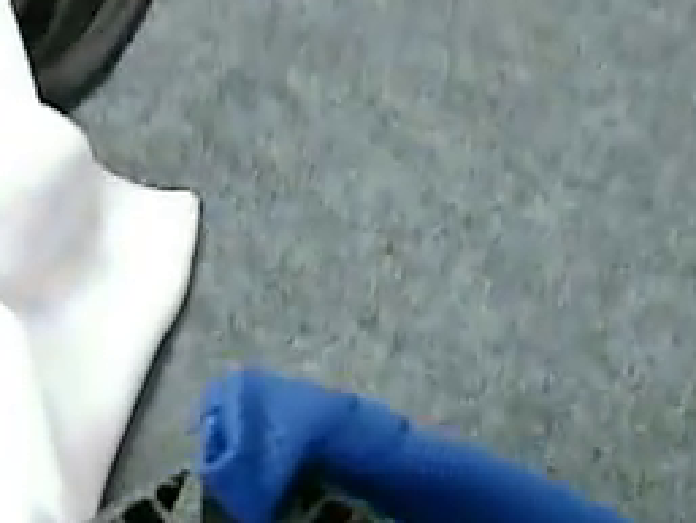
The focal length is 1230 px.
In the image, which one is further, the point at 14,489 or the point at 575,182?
the point at 575,182

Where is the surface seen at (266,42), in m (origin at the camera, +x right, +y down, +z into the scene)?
(-0.022, -0.059, 0.330)

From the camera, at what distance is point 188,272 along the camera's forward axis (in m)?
0.296

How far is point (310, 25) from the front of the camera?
0.335 m

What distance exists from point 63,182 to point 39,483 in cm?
7.6

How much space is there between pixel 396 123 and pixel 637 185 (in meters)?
0.066

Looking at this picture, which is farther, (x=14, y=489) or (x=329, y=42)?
(x=329, y=42)

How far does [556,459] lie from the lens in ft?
0.965

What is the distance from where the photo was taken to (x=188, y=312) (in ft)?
0.964

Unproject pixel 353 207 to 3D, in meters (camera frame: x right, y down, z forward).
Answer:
(0.001, -0.014, 0.314)

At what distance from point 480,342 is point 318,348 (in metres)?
0.041

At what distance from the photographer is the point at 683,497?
29.6 cm

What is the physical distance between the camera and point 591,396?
0.303m

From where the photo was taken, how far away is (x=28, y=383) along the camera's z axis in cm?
26.5

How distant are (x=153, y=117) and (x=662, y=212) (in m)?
0.136

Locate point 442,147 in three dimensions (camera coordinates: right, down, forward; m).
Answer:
(0.025, -0.030, 0.326)

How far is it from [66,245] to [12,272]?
16mm

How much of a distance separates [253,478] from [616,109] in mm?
238

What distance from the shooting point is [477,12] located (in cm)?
34.8

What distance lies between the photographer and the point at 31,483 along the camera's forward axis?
0.813 feet
